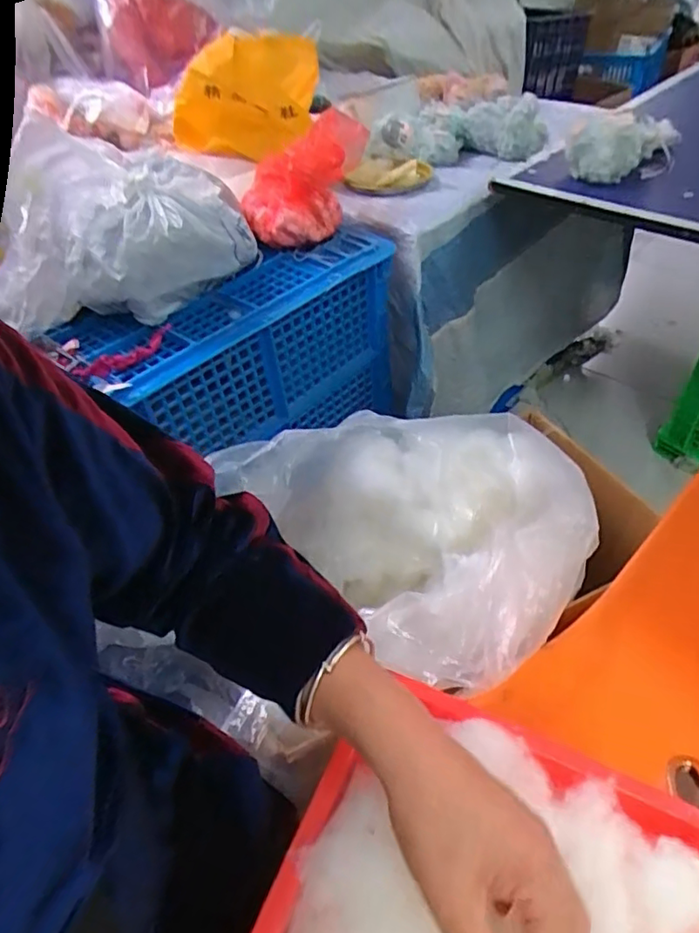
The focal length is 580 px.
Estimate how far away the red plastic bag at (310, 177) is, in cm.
76.9
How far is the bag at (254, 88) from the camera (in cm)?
82.7
